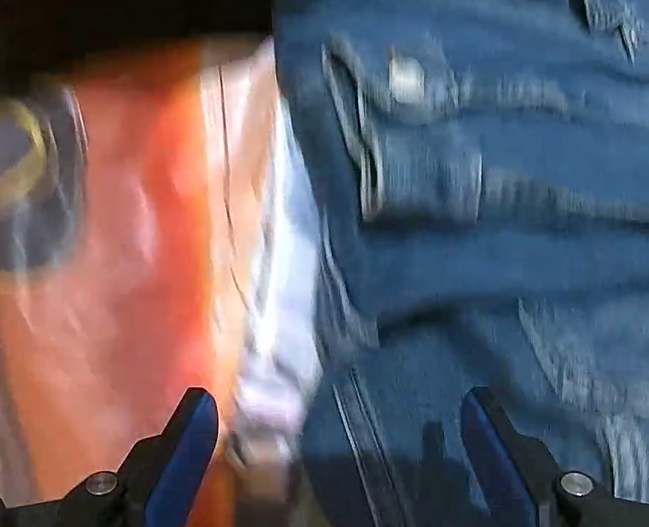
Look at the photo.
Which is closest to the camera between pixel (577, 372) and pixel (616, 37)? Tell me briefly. pixel (577, 372)
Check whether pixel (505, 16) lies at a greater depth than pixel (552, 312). Yep.
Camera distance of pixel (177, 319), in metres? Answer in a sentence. I'd estimate 0.176 metres.
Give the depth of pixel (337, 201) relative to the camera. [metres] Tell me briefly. Looks like 0.174 metres.
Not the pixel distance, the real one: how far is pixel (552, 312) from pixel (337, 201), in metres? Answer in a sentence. It comes to 0.094 metres.
